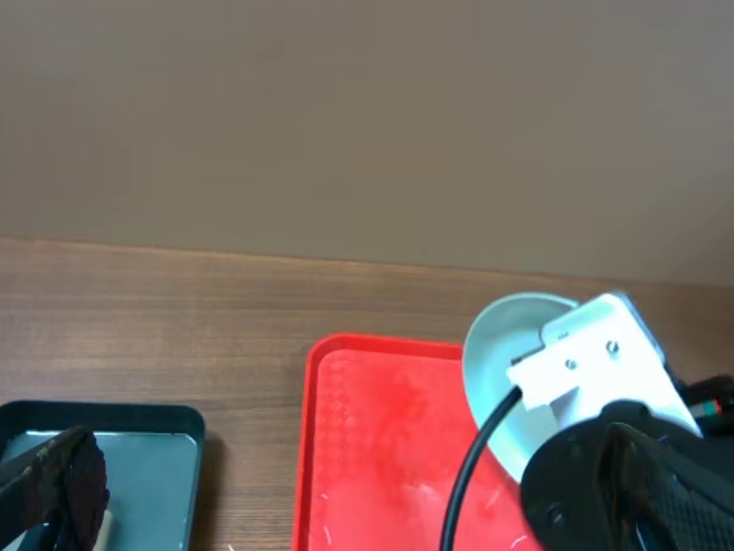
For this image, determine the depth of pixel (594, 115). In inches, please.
23.1 in.
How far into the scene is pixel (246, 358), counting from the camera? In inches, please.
21.6 in.
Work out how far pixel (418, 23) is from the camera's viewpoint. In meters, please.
0.496 m.
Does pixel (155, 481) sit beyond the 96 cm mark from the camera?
No.
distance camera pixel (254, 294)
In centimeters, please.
62.1 cm.
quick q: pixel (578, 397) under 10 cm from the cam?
No.
